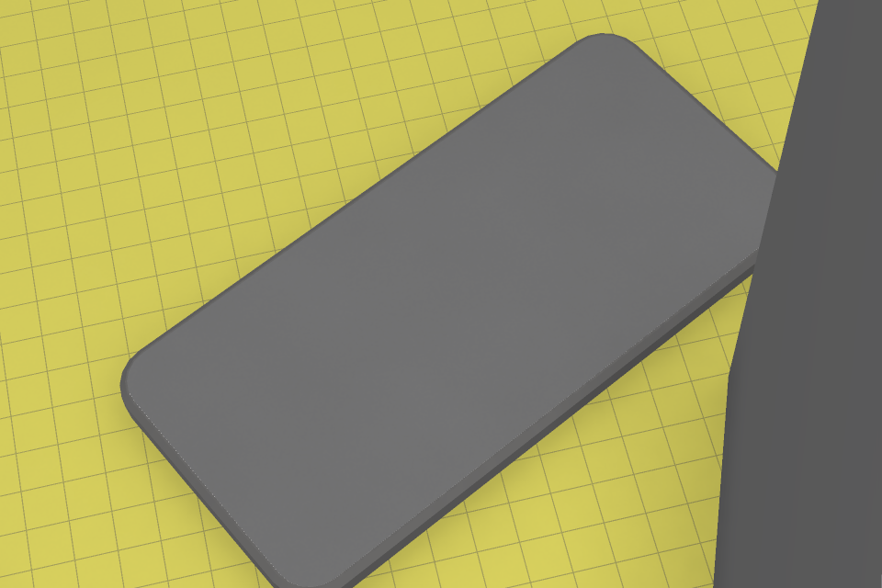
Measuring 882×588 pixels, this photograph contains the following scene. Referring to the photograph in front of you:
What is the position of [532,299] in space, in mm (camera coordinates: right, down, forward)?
(22, 1, 444)

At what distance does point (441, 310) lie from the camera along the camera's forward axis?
1.453 ft

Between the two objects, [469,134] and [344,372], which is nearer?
[344,372]

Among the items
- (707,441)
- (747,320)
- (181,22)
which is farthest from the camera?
(181,22)

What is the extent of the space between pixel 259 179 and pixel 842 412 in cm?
26.5

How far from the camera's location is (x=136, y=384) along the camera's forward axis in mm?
435

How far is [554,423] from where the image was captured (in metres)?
0.431

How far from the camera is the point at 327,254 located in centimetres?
45.1

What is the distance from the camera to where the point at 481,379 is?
17.07 inches

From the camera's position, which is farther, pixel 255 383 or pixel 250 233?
pixel 250 233

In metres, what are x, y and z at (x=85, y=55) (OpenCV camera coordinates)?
(-0.093, -0.063, 0.492)

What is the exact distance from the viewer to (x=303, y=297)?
1.462 ft

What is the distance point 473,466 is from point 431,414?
0.63 inches

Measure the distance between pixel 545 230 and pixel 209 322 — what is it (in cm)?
8.4

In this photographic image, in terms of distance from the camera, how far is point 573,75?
475mm

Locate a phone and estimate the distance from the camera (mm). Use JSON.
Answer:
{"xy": [452, 313], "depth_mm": 442}

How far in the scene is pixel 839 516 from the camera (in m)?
0.221

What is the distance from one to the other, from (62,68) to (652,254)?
163 mm
